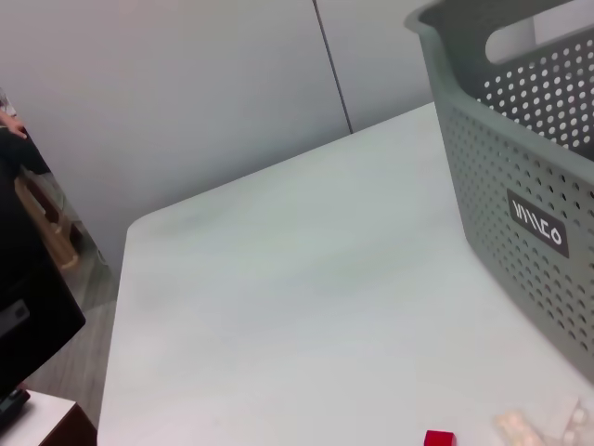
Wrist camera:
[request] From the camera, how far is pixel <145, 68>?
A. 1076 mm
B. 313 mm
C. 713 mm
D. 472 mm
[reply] C
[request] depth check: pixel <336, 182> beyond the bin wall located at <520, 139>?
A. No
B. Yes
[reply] B
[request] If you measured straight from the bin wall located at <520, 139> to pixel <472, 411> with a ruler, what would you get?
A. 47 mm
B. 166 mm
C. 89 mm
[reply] B
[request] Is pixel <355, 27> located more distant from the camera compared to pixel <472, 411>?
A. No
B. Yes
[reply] B
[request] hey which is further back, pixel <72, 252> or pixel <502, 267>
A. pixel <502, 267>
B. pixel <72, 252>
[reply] B
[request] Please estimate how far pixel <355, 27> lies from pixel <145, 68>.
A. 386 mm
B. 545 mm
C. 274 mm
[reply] C
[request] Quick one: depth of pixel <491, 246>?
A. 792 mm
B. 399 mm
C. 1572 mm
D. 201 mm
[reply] B
